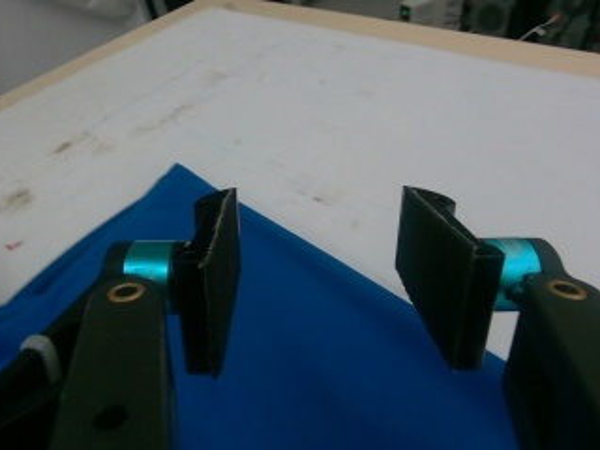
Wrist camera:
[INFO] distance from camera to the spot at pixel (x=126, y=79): 422 millimeters
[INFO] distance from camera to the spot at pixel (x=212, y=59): 428 millimeters
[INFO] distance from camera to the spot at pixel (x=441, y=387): 165 millimeters
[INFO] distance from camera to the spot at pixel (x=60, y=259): 245 millimeters
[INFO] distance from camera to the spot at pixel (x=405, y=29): 419 millimeters
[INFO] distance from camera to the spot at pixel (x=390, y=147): 284 millimeters
